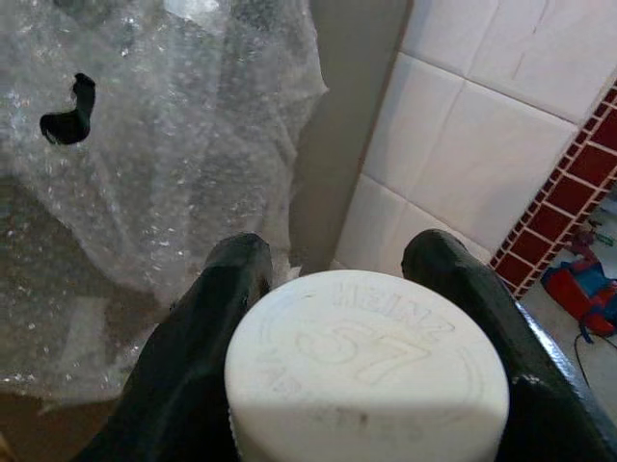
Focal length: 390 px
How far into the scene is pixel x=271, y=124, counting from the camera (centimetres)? 33 cm.
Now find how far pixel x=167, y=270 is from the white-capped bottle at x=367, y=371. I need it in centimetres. 26 cm.
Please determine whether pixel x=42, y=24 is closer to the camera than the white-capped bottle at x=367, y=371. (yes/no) No.
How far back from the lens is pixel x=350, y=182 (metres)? 0.74 m.
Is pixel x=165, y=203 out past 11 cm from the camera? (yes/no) Yes.
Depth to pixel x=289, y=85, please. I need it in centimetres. 35 cm.
